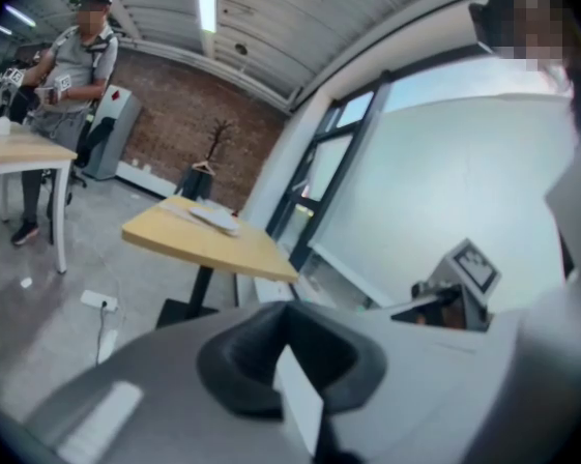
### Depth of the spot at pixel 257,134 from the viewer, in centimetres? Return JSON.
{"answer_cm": 262.0}

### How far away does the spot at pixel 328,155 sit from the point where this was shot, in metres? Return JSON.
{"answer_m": 1.681}

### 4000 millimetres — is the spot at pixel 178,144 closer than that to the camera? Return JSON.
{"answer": true}

